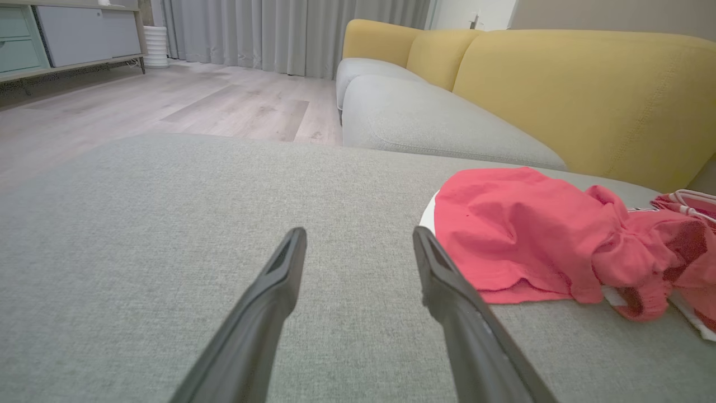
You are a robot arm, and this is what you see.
<question>Tell me the distance from the camera to the spot at (381, 296).</question>
<answer>19.3cm.</answer>
<question>Quick sanity check: the spot at (236, 331) more than 20cm out from the camera? Yes or no?</question>
<answer>No.</answer>
<question>Please report the distance between the lens and the garment near (520, 235).</question>
<answer>22.6cm.</answer>
<question>Which object has the greater depth, the spot at (486, 68) or the spot at (281, 197)?</question>
<answer>The spot at (486, 68).</answer>
<question>Need the closer of the spot at (265, 312) and the spot at (615, 272) to the camera.</question>
<answer>The spot at (265, 312).</answer>
<question>Can you estimate how far the spot at (236, 331) is from the spot at (615, 272)?</question>
<answer>24.2cm.</answer>
